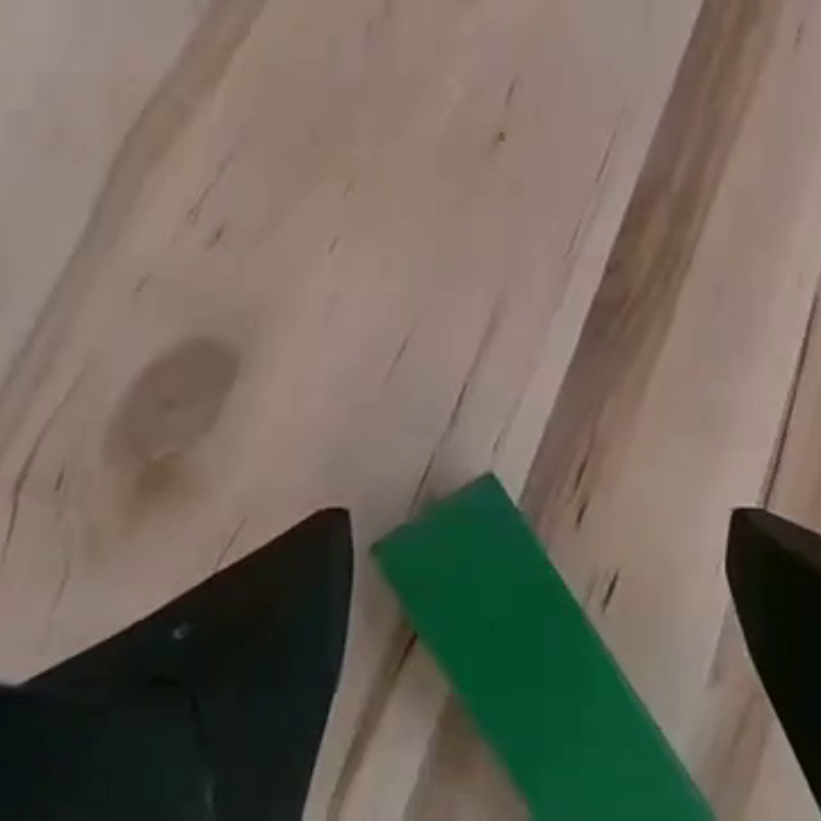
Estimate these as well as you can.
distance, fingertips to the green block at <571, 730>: 32 mm.
